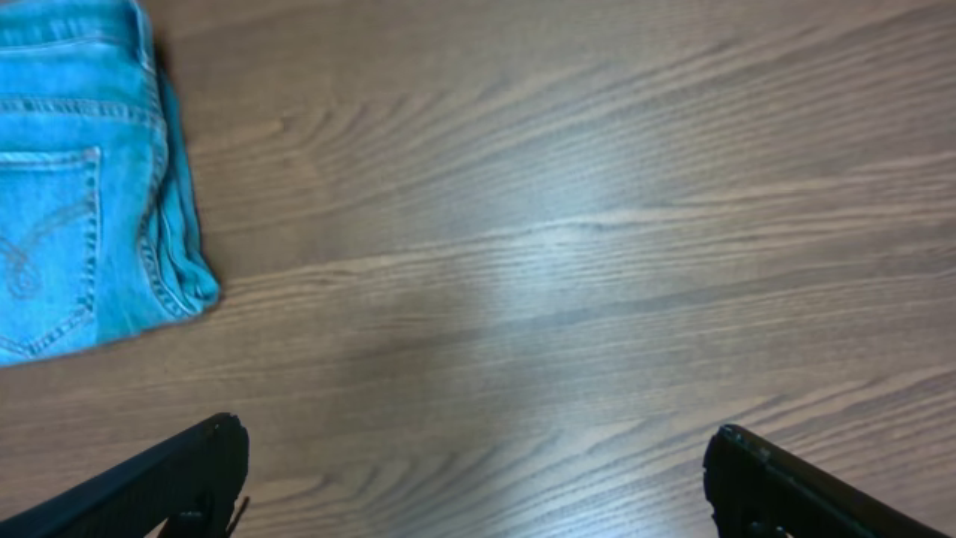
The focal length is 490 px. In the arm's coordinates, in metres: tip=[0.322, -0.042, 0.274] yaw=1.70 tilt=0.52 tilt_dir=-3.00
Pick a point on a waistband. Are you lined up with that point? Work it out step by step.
Waistband: at (32, 32)
Going straight down, the gripper lands at: (480, 335)
Gap right in the image ≈ -0.308 m
Gap up in the image ≈ 0.208 m
Image right, in the arm's axes = (cos(yaw), sin(yaw)) = (cos(1.70), sin(1.70)) = (-0.129, 0.992)
Image up, in the arm's axes = (-sin(yaw), cos(yaw)) = (-0.992, -0.129)
Move = gap right * image right + gap up * image up = -0.308 * (-0.129, 0.992) + 0.208 * (-0.992, -0.129) = (-0.167, -0.332) m
Goal = tip + move = (0.322, -0.042) + (-0.167, -0.332) = (0.155, -0.374) m
Length of the move = sqrt((-0.167)^2 + (-0.332)^2) = 0.372 m
Lined up (within 0.02 m)? 0.372 >= 0.02, so no
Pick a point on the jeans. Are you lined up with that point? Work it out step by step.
Jeans: at (105, 271)
Going straight down, the gripper lands at: (480, 335)
Gap right in the image ≈ -0.252 m
Gap up in the image ≈ 0.045 m
Image right, in the arm's axes = (cos(yaw), sin(yaw)) = (cos(1.70), sin(1.70)) = (-0.129, 0.992)
Image up, in the arm's axes = (-sin(yaw), cos(yaw)) = (-0.992, -0.129)
Move = gap right * image right + gap up * image up = -0.252 * (-0.129, 0.992) + 0.045 * (-0.992, -0.129) = (-0.012, -0.256) m
Goal = tip + move = (0.322, -0.042) + (-0.012, -0.256) = (0.310, -0.298) m
Length of the move = sqrt((-0.012)^2 + (-0.256)^2) = 0.256 m
Lined up (within 0.02 m)? 0.256 >= 0.02, so no
